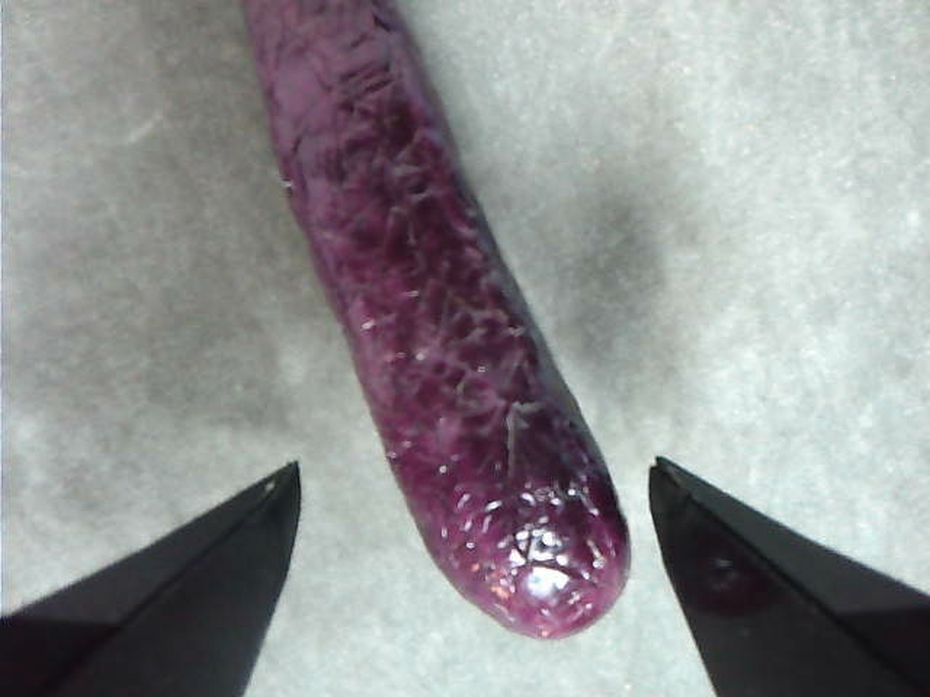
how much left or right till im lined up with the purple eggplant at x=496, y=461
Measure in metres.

Relative to the jaws, the side-to-side position of the purple eggplant is 0.004 m to the right.

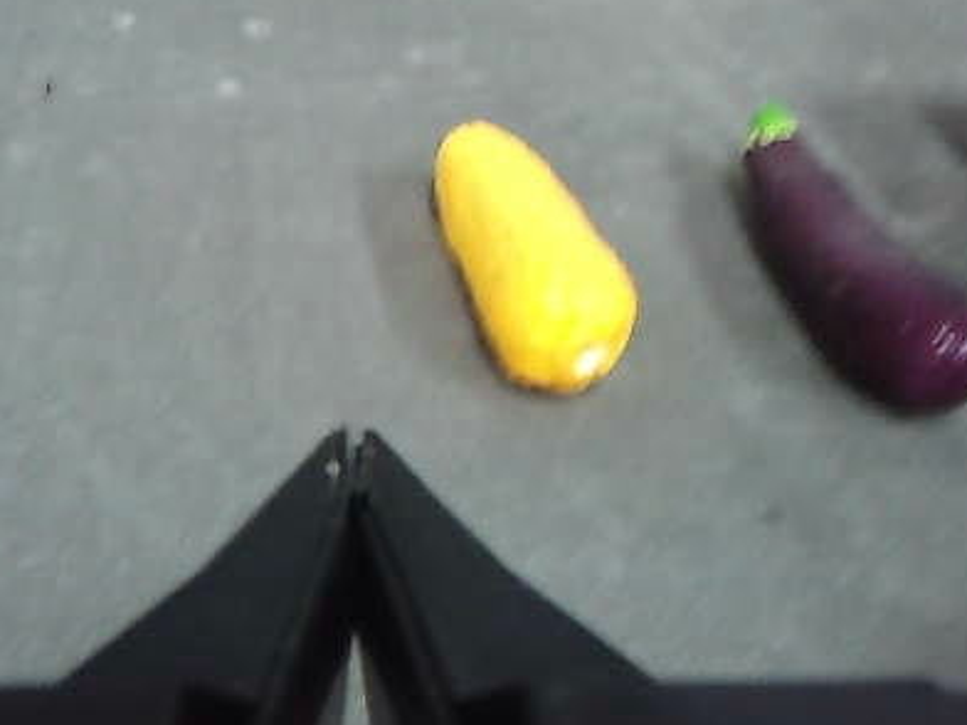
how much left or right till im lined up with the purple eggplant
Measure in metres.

Relative to the jaws, the side-to-side position of the purple eggplant is 0.166 m to the right.

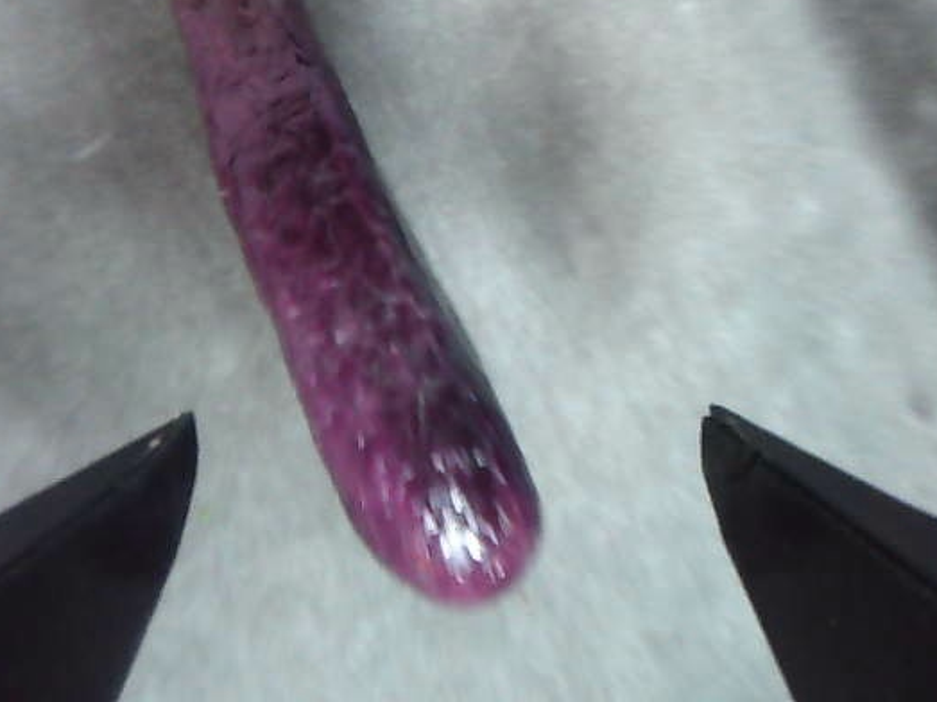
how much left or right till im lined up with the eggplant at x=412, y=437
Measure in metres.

Relative to the jaws, the side-to-side position of the eggplant is 0.008 m to the left.

